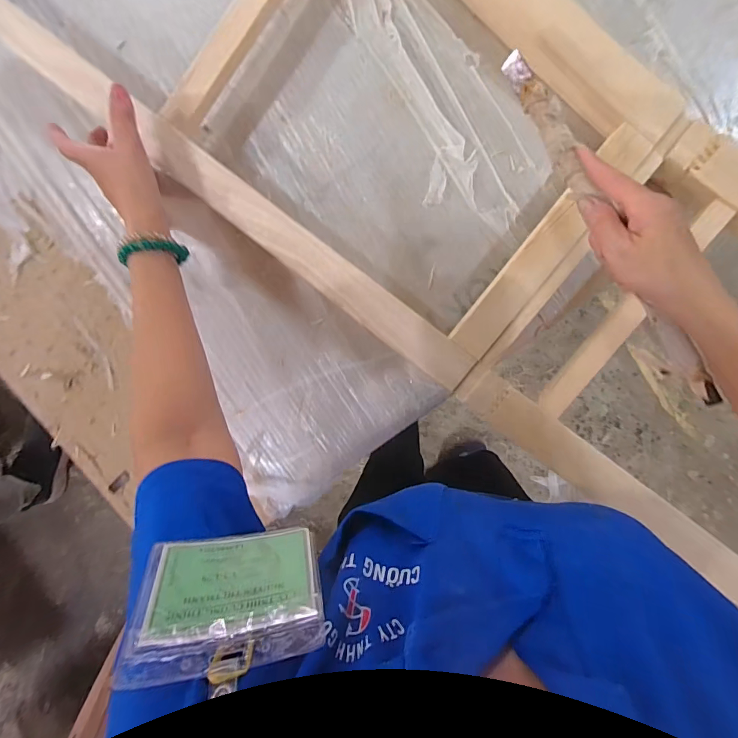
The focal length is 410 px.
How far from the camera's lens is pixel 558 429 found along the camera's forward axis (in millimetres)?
455

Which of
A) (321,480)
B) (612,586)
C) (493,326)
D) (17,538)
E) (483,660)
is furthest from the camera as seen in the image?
(17,538)

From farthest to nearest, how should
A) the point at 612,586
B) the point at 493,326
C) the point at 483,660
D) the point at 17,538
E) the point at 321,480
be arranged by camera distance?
the point at 17,538
the point at 321,480
the point at 493,326
the point at 612,586
the point at 483,660

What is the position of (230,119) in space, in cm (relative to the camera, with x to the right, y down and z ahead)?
(-15.7, -28.2, 46.3)

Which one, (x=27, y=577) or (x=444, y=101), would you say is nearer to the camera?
(x=444, y=101)

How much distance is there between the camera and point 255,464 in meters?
0.52

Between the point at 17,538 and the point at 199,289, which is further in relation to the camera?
the point at 17,538

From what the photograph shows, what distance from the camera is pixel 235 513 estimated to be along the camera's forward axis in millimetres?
307

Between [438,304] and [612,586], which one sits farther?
[438,304]

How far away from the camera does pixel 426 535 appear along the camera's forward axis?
27.2 centimetres

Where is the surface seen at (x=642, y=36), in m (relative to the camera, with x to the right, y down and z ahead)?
(0.296, -0.360, 0.444)

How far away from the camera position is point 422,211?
0.47m

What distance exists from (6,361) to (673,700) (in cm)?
67.6

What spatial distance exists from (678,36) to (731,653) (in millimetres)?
592

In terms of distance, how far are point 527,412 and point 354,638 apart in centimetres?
31.4

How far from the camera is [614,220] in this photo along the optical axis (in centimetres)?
33.6

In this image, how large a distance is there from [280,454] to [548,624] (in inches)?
14.31

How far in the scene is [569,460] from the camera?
1.478 ft

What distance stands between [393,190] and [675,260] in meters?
0.29

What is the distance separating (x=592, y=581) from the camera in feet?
0.80

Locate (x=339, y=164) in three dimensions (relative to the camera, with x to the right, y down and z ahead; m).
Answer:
(-0.034, -0.235, 0.471)

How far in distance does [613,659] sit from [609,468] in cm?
28.7

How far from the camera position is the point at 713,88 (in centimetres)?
45.7
